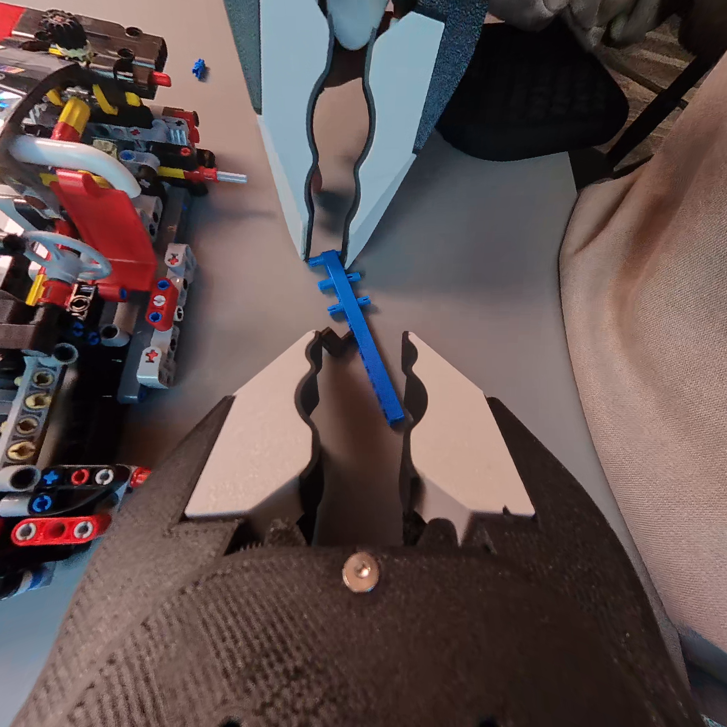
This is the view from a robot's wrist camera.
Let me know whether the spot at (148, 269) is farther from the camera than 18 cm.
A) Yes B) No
B
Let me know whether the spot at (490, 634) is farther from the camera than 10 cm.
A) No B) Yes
A
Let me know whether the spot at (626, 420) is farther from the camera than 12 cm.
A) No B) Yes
B
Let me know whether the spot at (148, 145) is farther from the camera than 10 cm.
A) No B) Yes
B
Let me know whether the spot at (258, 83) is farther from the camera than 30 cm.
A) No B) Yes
A
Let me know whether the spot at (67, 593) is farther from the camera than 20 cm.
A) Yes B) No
B
